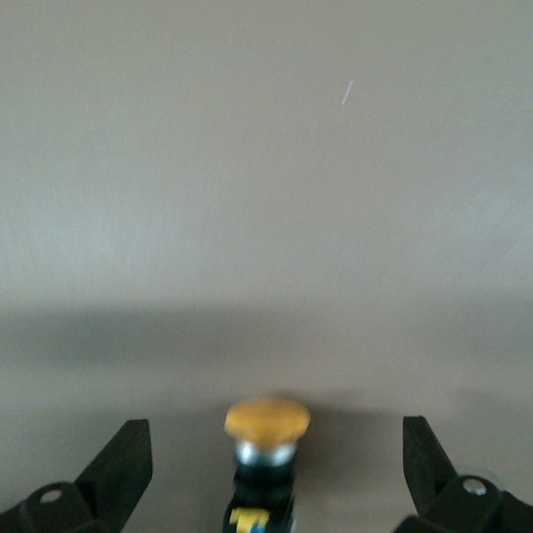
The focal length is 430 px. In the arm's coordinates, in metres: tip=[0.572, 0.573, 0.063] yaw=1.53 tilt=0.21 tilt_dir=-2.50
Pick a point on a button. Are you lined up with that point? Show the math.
Button: at (267, 444)
Where the gripper would land: (299, 389)
Gap right in the image ≈ -0.011 m
Gap up in the image ≈ -0.018 m
Image right, in the arm's axes = (cos(yaw), sin(yaw)) = (cos(1.53), sin(1.53)) = (0.041, 0.999)
Image up, in the arm's axes = (-sin(yaw), cos(yaw)) = (-0.999, 0.041)
Move = gap right * image right + gap up * image up = -0.011 * (0.041, 0.999) + (-0.018) * (-0.999, 0.041) = (0.018, -0.012) m
Goal = tip + move = (0.572, 0.573) + (0.018, -0.012) = (0.590, 0.561) m
Distance to move = sqrt(0.018^2 + (-0.012)^2) = 0.022 m
Lined up (within 0.02 m)? 0.022 >= 0.02, so no
